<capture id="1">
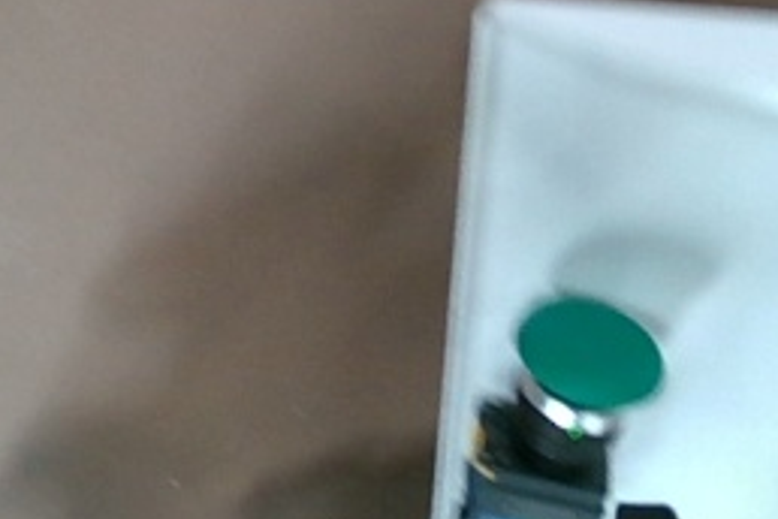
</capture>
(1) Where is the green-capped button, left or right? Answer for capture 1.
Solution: Right.
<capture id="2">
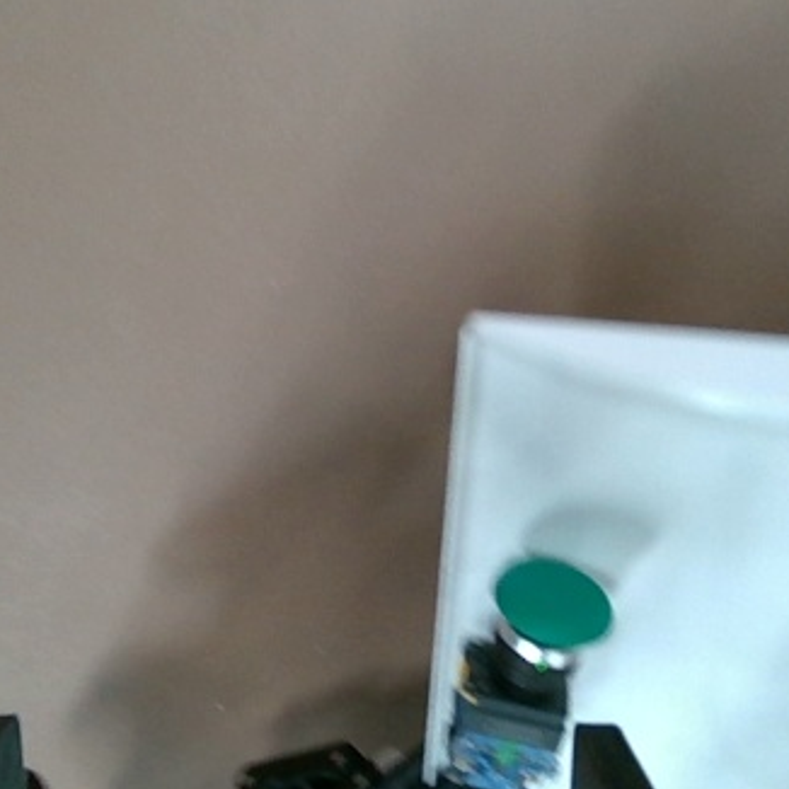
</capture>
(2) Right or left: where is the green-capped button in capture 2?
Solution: Right.
